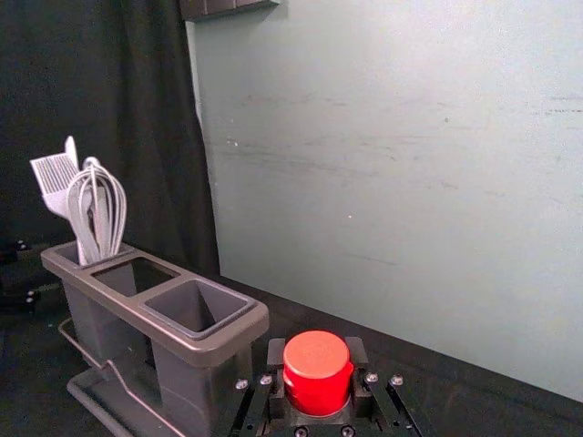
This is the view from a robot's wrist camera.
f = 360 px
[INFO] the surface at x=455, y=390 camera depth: 36.6 cm
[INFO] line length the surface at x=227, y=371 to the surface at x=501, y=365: 67.6 cm
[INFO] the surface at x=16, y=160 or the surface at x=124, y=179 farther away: The surface at x=124, y=179
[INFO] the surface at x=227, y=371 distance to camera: 22.6 cm
